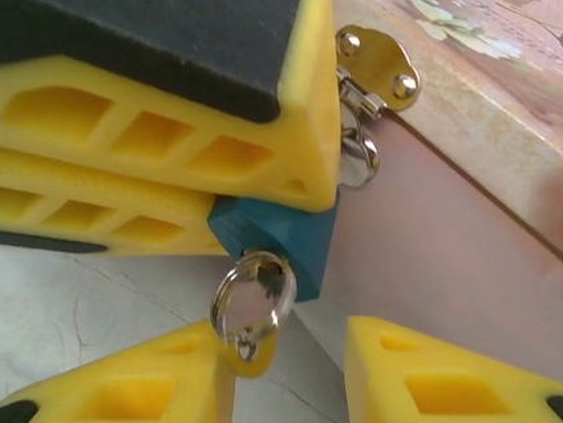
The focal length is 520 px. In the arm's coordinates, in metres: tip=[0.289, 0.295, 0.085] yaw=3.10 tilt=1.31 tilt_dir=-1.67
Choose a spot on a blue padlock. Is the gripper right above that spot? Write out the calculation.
Blue padlock: pixel (268, 237)
Spot straight below the gripper: (290, 344)
Error right in the image ≈ -0.008 m
Error up in the image ≈ 0.007 m
Image right, in the arm's axes = (cos(yaw), sin(yaw)) = (cos(3.10), sin(3.10)) = (-0.999, 0.042)
Image up, in the arm's axes = (-sin(yaw), cos(yaw)) = (-0.042, -0.999)
Move = error right * image right + error up * image up = -0.008 * (-0.999, 0.042) + 0.007 * (-0.042, -0.999) = (0.008, -0.007) m
New position = tip + move = (0.289, 0.295) + (0.008, -0.007) = (0.297, 0.288) m
Length of the move = sqrt(0.008^2 + (-0.007)^2) = 0.011 m
Lined up (within 0.02 m)? 0.011 < 0.02, so yes
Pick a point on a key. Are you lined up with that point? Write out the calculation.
Key: pixel (250, 321)
Spot straight below the gripper: (290, 344)
Error right in the image ≈ -0.009 m
Error up in the image ≈ -0.004 m
Image right, in the arm's axes = (cos(yaw), sin(yaw)) = (cos(3.10), sin(3.10)) = (-0.999, 0.042)
Image up, in the arm's axes = (-sin(yaw), cos(yaw)) = (-0.042, -0.999)
Move = error right * image right + error up * image up = -0.009 * (-0.999, 0.042) + (-0.004) * (-0.042, -0.999) = (0.009, 0.004) m
New position = tip + move = (0.289, 0.295) + (0.009, 0.004) = (0.298, 0.299) m
Length of the move = sqrt(0.009^2 + 0.004^2) = 0.010 m
Lined up (within 0.02 m)? 0.010 < 0.02, so yes
